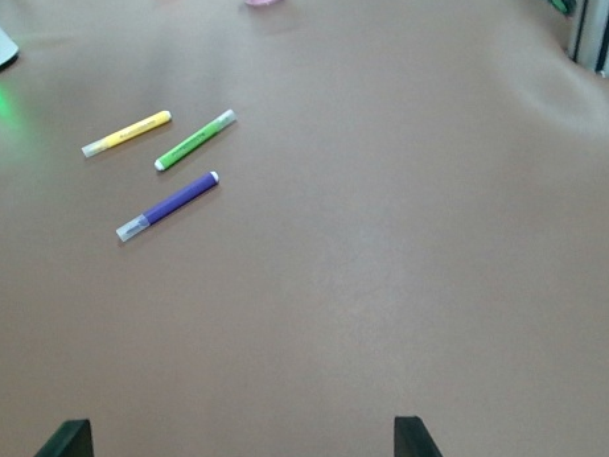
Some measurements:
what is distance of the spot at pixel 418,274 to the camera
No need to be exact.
45 centimetres.
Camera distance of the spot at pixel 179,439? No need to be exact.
38 centimetres.
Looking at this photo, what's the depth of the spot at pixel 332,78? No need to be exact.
72 centimetres.
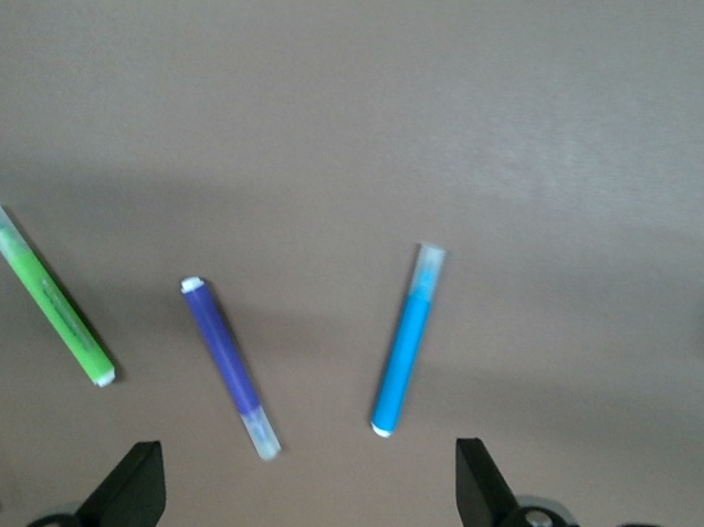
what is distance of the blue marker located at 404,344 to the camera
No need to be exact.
32 centimetres.
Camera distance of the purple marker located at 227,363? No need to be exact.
32 centimetres.
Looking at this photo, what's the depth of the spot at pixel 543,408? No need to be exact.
35 centimetres.
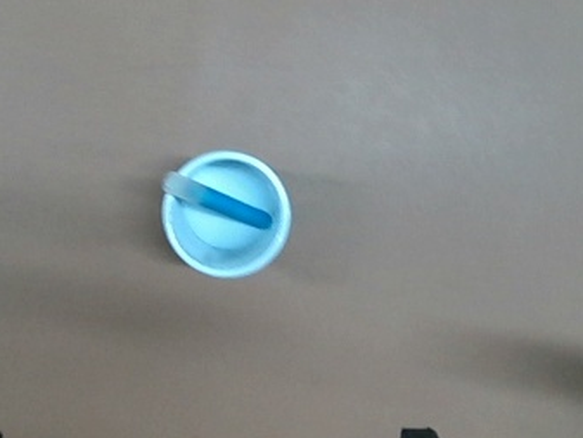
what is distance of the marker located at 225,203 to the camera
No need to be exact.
52 centimetres.
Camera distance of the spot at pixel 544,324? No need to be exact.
59 centimetres.
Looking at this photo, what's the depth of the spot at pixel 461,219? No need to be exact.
58 centimetres.
